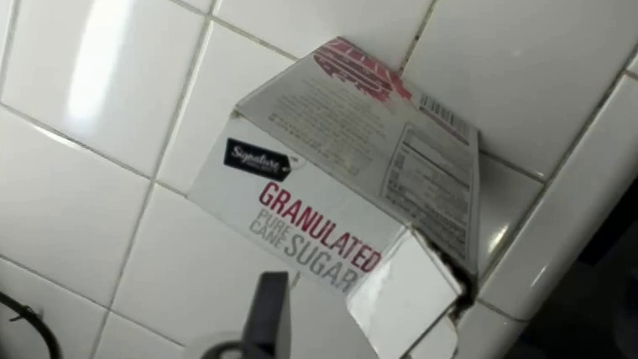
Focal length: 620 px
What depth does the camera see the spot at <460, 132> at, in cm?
31.0 cm, roughly.

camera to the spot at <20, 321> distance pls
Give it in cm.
That's 45.5 cm.

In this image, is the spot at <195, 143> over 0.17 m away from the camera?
Yes

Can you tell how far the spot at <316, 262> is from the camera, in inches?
Estimated at 8.0 in.

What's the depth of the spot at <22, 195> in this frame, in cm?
Its depth is about 42.0 cm.

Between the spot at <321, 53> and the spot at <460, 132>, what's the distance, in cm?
Around 8.0 cm.

